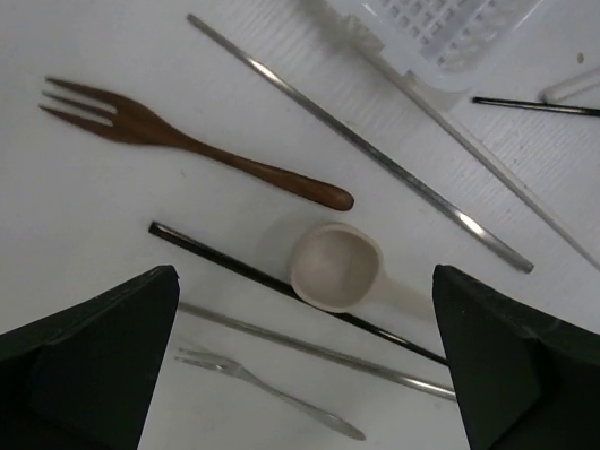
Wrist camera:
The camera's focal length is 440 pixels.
The cream short-handled spoon at <337, 266> appears at a camera distance of 9.7 in.
The direct distance between the small silvery fork at <270, 384> and the point at <251, 397> works out to 0.5 in.
The cream short-handled spoon at <337, 266> and the brown fork at <181, 141> are 4.2 in apart.
The camera is separated from the point at <271, 17> by 8.9 in.
Looking through the camera, the small silvery fork at <270, 384> is about 10.5 in away.
